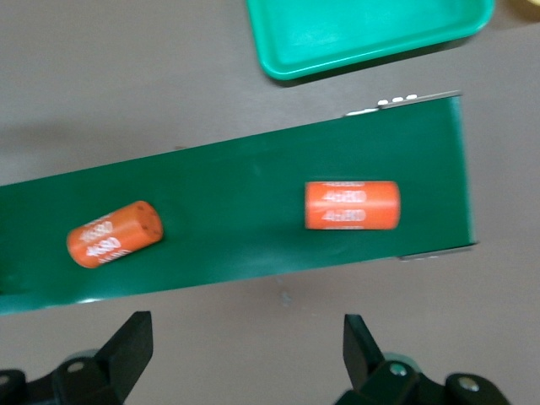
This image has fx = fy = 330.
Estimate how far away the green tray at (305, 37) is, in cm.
35.7
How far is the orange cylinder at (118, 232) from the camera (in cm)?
34.4
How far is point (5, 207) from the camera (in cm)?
36.4
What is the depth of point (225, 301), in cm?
43.3
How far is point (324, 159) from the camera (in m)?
0.328
